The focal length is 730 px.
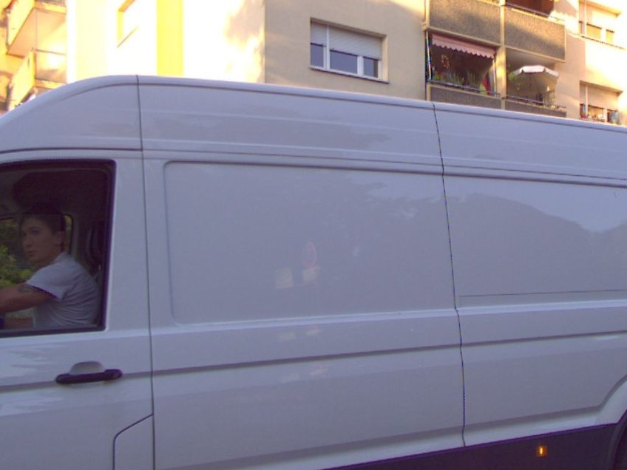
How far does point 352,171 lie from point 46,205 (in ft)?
4.74

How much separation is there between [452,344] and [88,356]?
1.77 meters

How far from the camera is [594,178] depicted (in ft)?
14.3

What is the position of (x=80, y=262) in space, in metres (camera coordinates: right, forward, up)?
(-1.07, 3.48, -0.13)

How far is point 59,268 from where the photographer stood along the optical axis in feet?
11.0

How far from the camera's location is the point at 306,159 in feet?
12.0

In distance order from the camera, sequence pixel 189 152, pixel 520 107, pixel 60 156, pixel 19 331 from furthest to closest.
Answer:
pixel 520 107 > pixel 189 152 > pixel 60 156 > pixel 19 331

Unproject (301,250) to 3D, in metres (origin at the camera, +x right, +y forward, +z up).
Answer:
(-0.05, 3.54, -0.08)

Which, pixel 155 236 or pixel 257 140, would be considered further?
pixel 257 140

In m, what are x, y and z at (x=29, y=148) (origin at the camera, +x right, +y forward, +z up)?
(-1.16, 3.14, 0.34)

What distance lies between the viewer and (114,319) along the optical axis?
10.4 ft

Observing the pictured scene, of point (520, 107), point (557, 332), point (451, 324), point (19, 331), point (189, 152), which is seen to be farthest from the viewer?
point (520, 107)

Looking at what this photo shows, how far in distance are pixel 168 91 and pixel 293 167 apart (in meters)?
0.67

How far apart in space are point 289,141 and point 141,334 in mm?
1156

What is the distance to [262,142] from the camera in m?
3.57

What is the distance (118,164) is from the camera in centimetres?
322

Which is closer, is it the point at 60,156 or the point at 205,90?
the point at 60,156

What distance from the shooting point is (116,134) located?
3328 mm

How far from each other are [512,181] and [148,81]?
6.70ft

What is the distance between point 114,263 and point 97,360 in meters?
0.40

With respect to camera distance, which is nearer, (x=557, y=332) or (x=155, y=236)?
(x=155, y=236)

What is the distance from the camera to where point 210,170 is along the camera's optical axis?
3.47m

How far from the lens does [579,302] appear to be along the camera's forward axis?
411 centimetres
